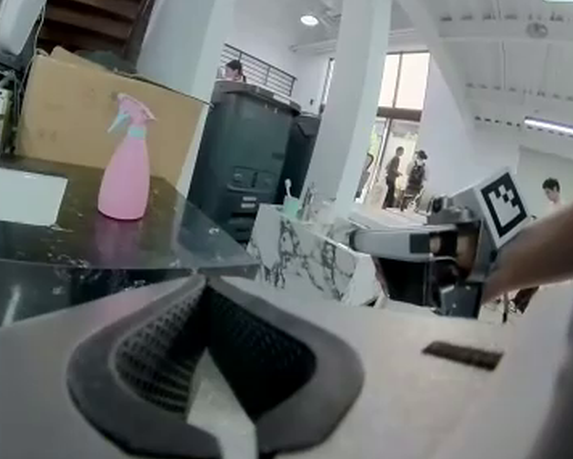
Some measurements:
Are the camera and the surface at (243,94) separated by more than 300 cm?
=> No.
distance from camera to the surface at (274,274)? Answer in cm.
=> 97.1 cm.
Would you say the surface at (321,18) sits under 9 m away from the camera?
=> Yes.
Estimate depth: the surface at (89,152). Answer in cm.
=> 49.3 cm.
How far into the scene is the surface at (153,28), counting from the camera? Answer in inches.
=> 54.9 in.
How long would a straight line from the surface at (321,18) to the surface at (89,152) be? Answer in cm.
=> 585.9 cm.
